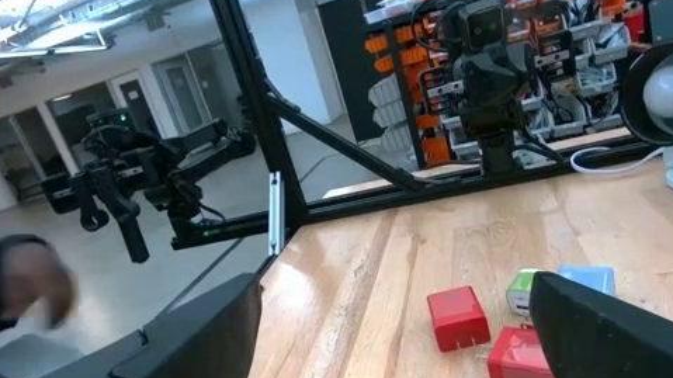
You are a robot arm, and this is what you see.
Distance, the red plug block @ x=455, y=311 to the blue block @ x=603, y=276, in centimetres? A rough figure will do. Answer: Roughly 13 cm.
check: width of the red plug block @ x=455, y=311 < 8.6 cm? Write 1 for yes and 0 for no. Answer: 1
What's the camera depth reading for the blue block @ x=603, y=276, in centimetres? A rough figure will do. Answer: Roughly 38 cm.
